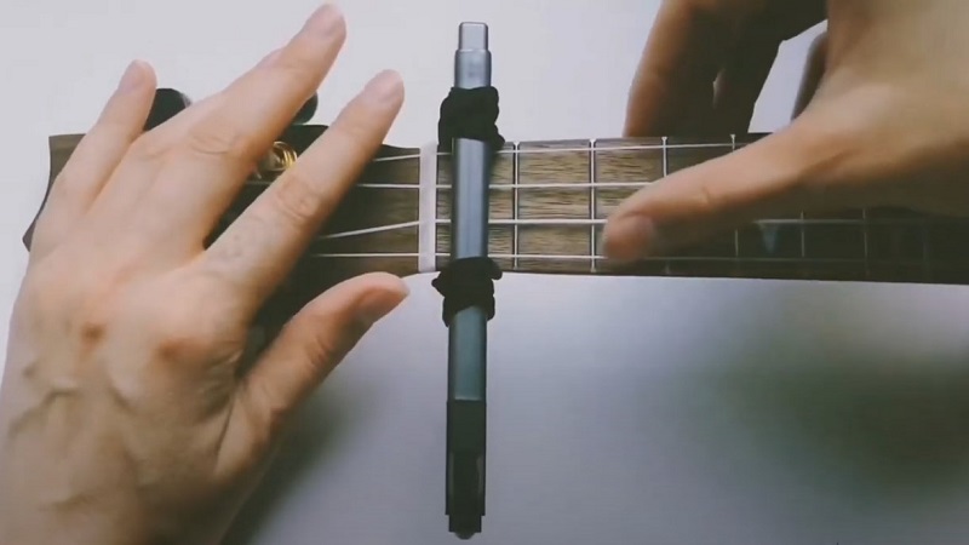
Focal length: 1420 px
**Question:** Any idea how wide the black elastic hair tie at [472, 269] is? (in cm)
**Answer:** 1.6cm

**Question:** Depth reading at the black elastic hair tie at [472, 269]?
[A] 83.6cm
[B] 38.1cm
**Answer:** [B] 38.1cm

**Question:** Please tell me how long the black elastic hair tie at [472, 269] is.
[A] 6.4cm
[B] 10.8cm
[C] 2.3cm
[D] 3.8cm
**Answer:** [A] 6.4cm

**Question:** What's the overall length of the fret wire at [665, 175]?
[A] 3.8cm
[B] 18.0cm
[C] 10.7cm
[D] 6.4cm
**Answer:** [A] 3.8cm

